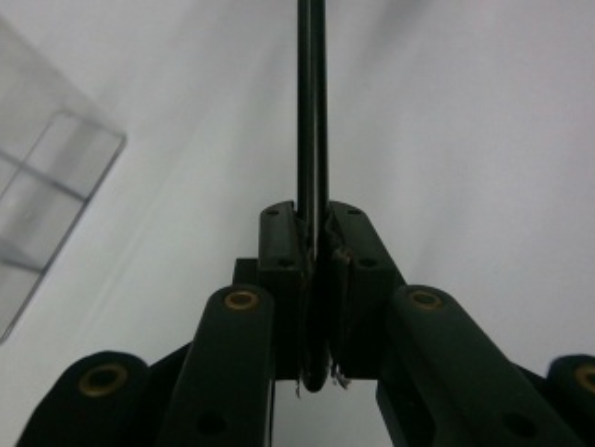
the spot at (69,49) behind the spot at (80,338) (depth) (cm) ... 6.4
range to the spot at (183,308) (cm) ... 17.9
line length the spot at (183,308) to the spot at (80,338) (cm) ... 5.4
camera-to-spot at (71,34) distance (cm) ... 25.2
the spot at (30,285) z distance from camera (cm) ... 19.4
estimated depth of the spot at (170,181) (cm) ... 20.2
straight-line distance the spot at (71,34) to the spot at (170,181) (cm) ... 14.0
